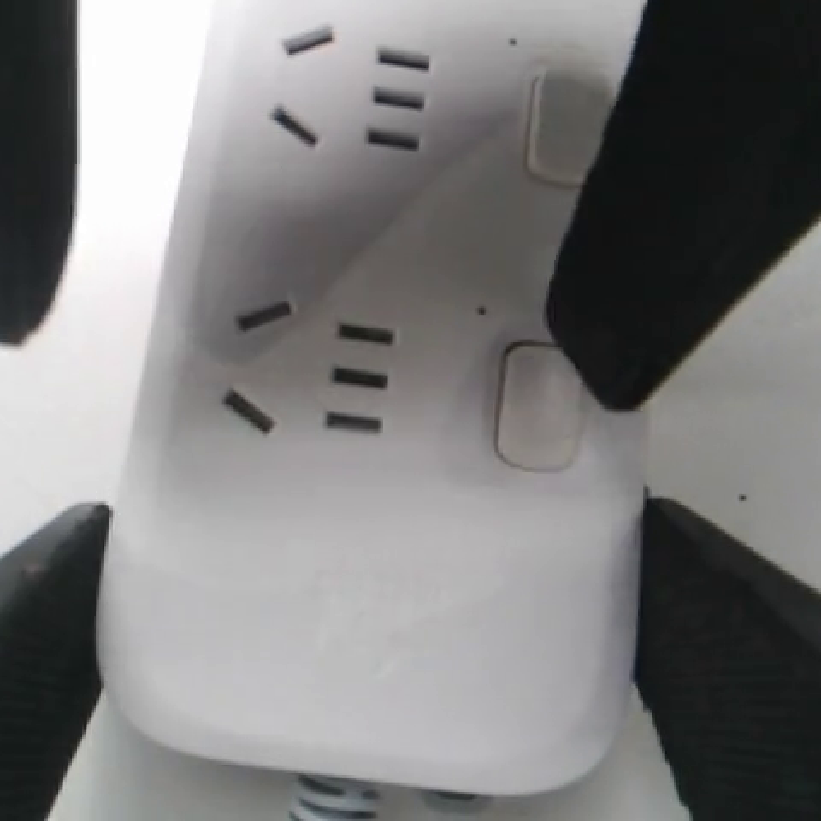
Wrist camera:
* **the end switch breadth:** 12 millimeters.
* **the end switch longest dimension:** 17 millimeters.
